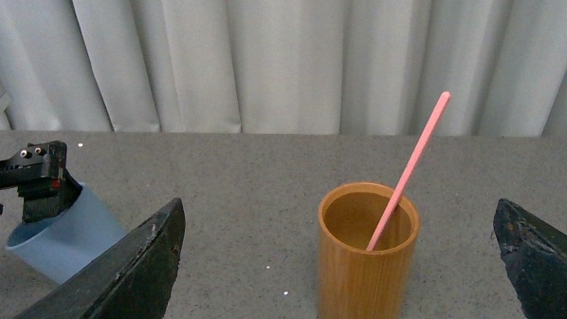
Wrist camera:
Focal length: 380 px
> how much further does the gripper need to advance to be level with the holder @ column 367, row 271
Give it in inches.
4.6 in
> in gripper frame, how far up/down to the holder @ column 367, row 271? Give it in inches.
6.8 in down
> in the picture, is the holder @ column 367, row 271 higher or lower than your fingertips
lower
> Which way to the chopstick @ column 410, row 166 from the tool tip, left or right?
right
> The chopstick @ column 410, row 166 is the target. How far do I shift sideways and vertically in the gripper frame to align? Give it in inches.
3.0 in right, 4.3 in down
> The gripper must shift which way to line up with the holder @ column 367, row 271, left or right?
right
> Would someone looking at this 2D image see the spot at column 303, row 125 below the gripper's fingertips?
no
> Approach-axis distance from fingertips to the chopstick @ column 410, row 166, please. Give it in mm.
164 mm
